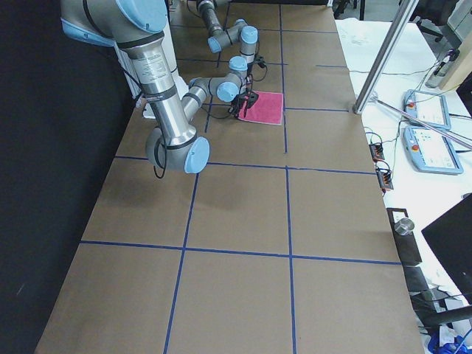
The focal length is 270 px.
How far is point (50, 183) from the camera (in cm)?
96.7
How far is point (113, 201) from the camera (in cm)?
113.0
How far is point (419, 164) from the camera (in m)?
1.343
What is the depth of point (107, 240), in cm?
103.8
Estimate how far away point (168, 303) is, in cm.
91.5
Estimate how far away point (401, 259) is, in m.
1.002
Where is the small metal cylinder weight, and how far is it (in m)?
(405, 226), 1.087 m
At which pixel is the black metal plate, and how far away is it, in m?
(407, 246), 1.063 m
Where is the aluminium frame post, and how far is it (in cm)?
(405, 11), 101.7 cm
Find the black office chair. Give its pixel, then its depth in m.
(438, 12), 2.964 m
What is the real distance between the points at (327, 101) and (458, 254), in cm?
93.7
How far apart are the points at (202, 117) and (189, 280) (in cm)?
81.1
